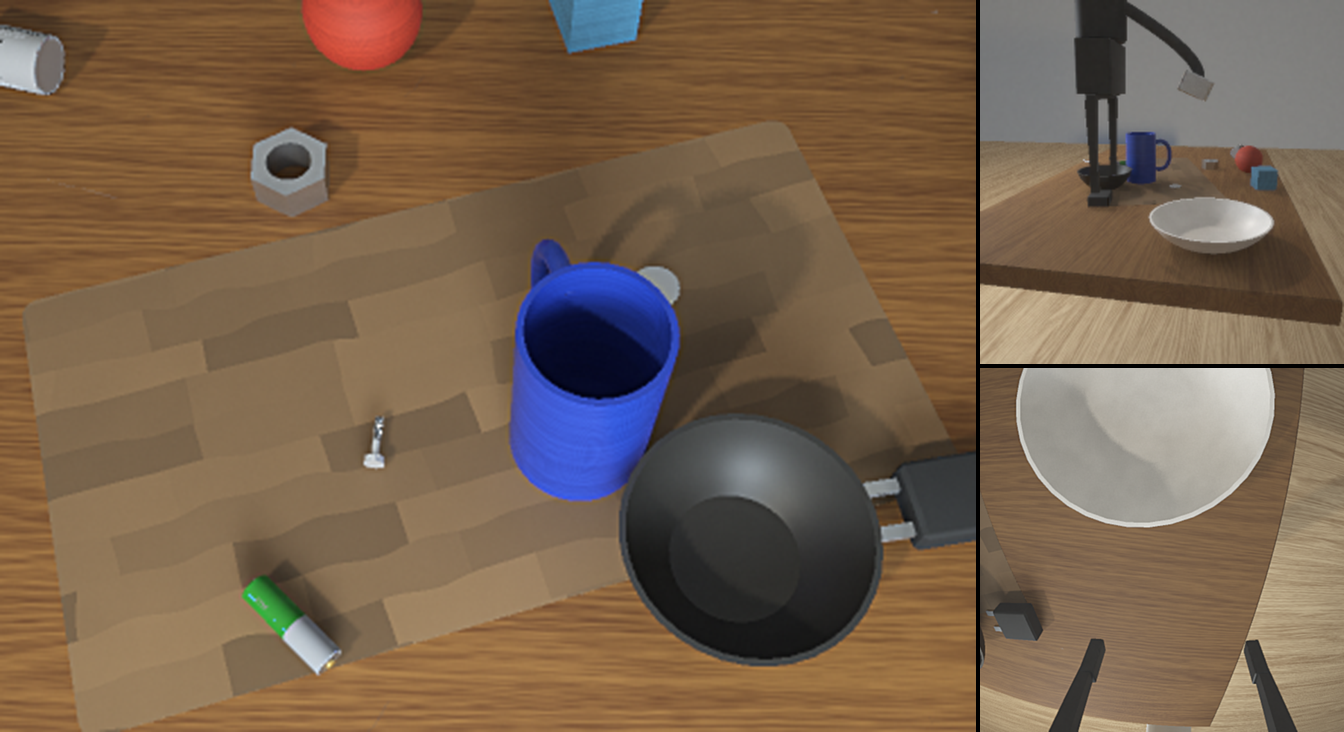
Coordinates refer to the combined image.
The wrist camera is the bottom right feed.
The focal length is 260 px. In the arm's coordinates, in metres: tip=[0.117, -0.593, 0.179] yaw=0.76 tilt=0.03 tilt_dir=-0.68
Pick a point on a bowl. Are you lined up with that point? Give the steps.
Bowl: at (1144, 437)
Going straight down, the gripper lands at: (1174, 574)
Offset right in the picture ≈ -0.022 m
Offset up in the picture ≈ 0.110 m
Picture right, in the arm's axes = (cos(yaw), sin(yaw)) = (cos(0.76), sin(0.76)) = (0.725, 0.689)
Picture up, in the arm's axes = (-sin(yaw), cos(yaw)) = (-0.689, 0.725)
Move = offset right · picture right + offset up · picture up = -0.022 · (0.725, 0.689) + 0.110 · (-0.689, 0.725) = (-0.092, 0.065) m
Goal = tip + move = (0.117, -0.593) + (-0.092, 0.065) = (0.025, -0.528) m
Distance to move = √((-0.092)² + 0.065²) = 0.113 m
Lined up (within 0.02 m)? 0.113 ≥ 0.02, so no
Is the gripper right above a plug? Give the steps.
Plug: at (1017, 621)
Going straight down, the gripper lands at: (1174, 574)
Offset right in the picture ≈ -0.158 m
Offset up in the picture ≈ -0.049 m
Picture right, in the arm's axes = (cos(yaw), sin(yaw)) = (cos(0.76), sin(0.76)) = (0.725, 0.689)
Picture up, in the arm's axes = (-sin(yaw), cos(yaw)) = (-0.689, 0.725)
Move = offset right · picture right + offset up · picture up = -0.158 · (0.725, 0.689) + (-0.049) · (-0.689, 0.725) = (-0.081, -0.144) m
Goal = tip + move = (0.117, -0.593) + (-0.081, -0.144) = (0.036, -0.737) m
Distance to move = √((-0.081)² + (-0.144)²) = 0.165 m
Lined up (within 0.02 m)? 0.165 ≥ 0.02, so no
